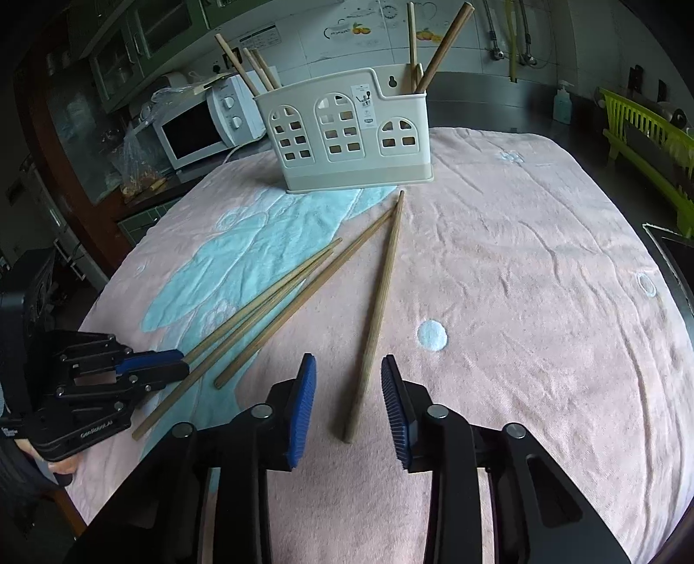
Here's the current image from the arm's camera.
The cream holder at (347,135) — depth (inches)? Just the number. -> 10.1
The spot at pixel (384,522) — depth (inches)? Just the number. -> 3.7
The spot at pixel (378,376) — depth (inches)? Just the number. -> 5.9
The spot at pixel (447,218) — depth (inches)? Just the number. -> 9.1
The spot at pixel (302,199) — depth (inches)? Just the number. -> 12.3
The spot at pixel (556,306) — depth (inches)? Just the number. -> 5.8
